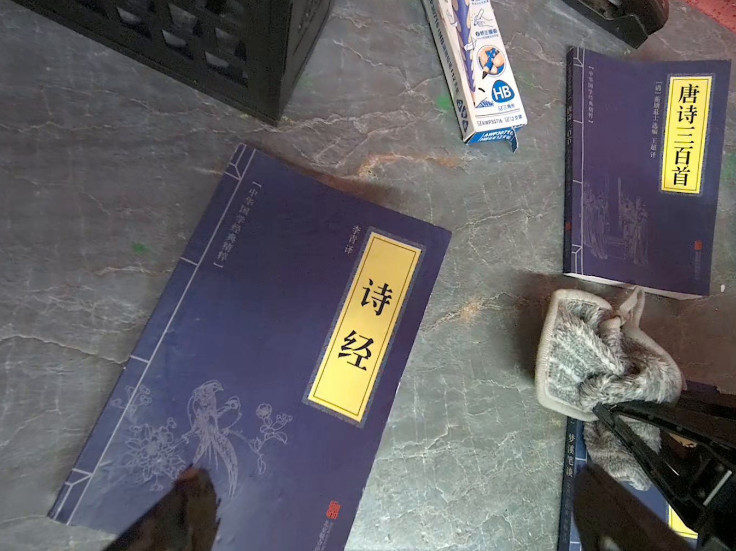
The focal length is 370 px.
### if the hand moves 70 millimeters straight ahead, does it still fall short of the fluffy grey cloth at 601,354
Answer yes or no.
yes

### Please report the left/right offset of the fluffy grey cloth at 601,354 from the gripper.
132 millimeters right

### How far does the TCP still need to travel forward to reach the level of the dark blue book at 266,347?
94 millimeters

### So if I just push forward from here, do I pass within 50 millimeters of the dark blue book at 266,347? Answer yes or no.
no

